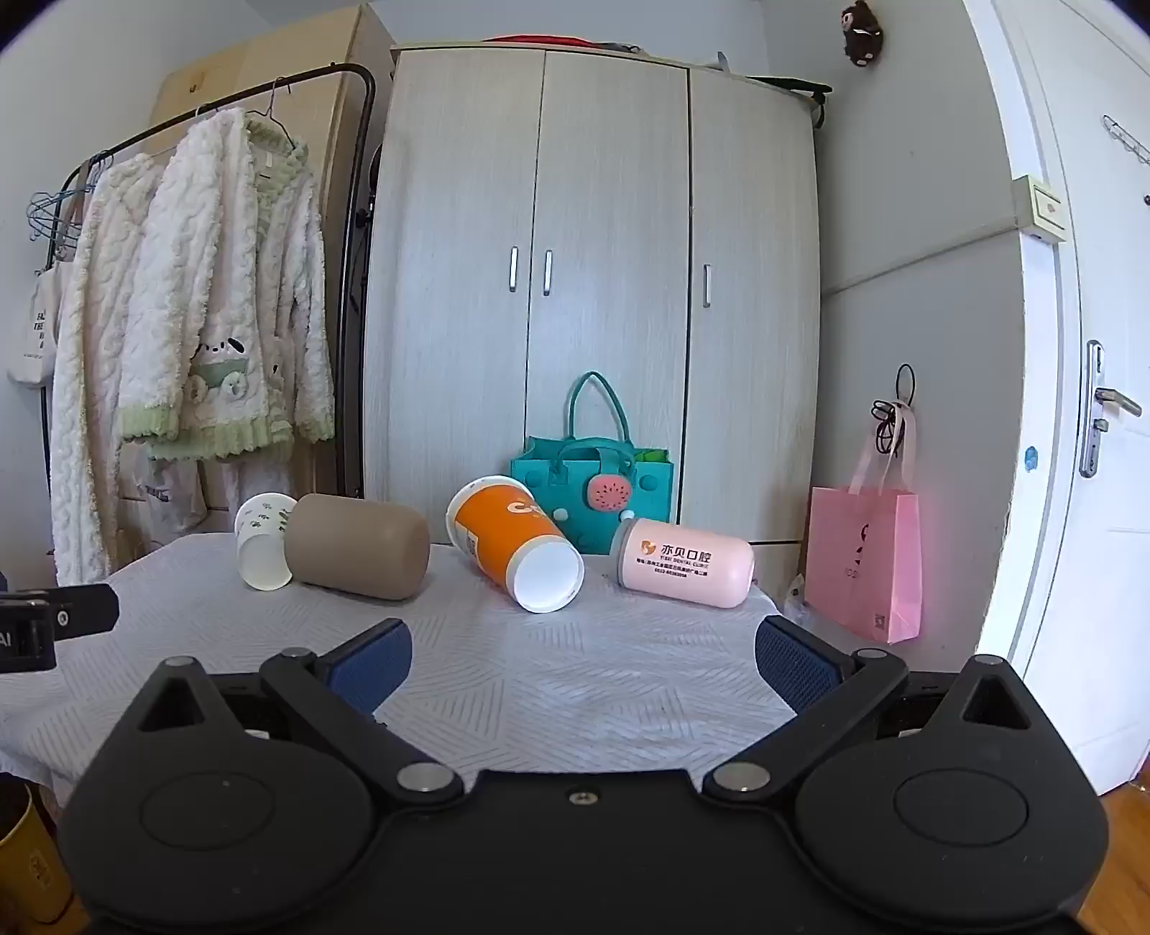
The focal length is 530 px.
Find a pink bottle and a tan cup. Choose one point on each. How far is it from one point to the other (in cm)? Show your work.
Pink bottle: pixel (696, 566), depth ≈ 40.3 cm
Tan cup: pixel (361, 546), depth ≈ 36.7 cm
Difference across the image ≈ 25.1 cm
Depth difference = 40.3 - 36.7 = 3.6 cm
Total distance = √(difference across the image² + depth difference²) = √(25.1² + 3.6²) = 25.4 cm
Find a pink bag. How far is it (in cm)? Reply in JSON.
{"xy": [864, 550], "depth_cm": 87.8}
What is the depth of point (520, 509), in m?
0.426
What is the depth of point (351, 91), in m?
0.992
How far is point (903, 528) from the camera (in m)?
0.763
